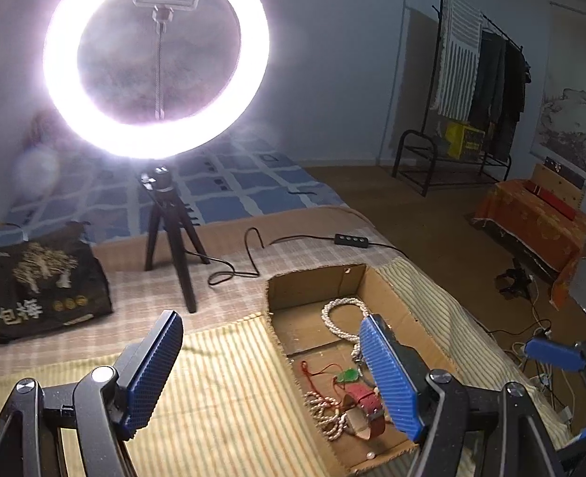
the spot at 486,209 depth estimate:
143.7 cm
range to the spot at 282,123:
170.9 cm
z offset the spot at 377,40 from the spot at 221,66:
132.1 cm
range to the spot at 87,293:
31.2 cm
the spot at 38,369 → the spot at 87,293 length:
13.4 cm
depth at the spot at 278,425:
26.4 cm
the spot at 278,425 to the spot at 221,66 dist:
40.2 cm
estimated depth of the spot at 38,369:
23.6 cm
